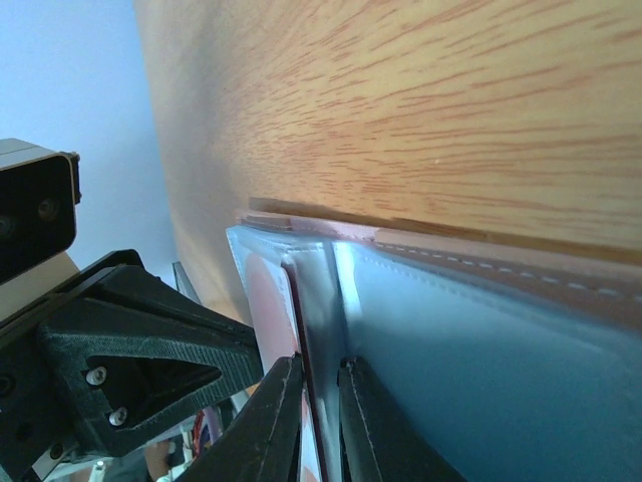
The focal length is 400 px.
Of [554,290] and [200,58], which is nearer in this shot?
[554,290]

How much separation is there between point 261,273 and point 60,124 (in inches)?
23.89

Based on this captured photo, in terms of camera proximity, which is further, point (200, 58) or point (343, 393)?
point (200, 58)

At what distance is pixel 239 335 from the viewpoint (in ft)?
0.497

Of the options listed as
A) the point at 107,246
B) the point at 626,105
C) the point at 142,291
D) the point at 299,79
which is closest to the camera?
the point at 626,105

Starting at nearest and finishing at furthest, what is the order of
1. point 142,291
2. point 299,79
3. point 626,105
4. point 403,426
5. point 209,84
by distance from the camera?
point 626,105
point 403,426
point 299,79
point 142,291
point 209,84

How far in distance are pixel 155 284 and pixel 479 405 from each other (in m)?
0.146

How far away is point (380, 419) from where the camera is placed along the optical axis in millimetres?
64

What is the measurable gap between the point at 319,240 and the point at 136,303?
10.3cm

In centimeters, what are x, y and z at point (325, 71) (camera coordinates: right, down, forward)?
(0.2, -3.7, 8.7)

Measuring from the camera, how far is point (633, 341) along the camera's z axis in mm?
39

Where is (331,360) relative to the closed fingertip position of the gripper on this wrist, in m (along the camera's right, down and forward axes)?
(0.003, -0.004, 0.002)

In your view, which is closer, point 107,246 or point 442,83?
point 442,83

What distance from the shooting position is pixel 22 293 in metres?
0.156

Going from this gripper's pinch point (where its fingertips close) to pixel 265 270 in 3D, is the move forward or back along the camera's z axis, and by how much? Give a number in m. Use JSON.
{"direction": "forward", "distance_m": 0.018}

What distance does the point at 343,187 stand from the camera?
89mm

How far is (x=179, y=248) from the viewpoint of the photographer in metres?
0.557

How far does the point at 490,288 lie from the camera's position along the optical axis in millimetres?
54

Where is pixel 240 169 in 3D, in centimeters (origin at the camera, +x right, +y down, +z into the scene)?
(-3.3, -3.0, 17.0)

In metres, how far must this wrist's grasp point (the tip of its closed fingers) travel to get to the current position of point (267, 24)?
0.098

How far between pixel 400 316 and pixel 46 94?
0.670m

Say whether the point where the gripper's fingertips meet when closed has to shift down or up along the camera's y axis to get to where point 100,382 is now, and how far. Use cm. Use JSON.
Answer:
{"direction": "down", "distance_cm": 2.1}

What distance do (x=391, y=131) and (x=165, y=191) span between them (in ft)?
2.094

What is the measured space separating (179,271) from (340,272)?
55.4cm

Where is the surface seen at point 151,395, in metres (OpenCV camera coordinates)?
(-0.072, 0.068, 0.169)

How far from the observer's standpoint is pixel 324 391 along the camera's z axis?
0.321 ft

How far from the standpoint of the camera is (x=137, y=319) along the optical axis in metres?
0.148
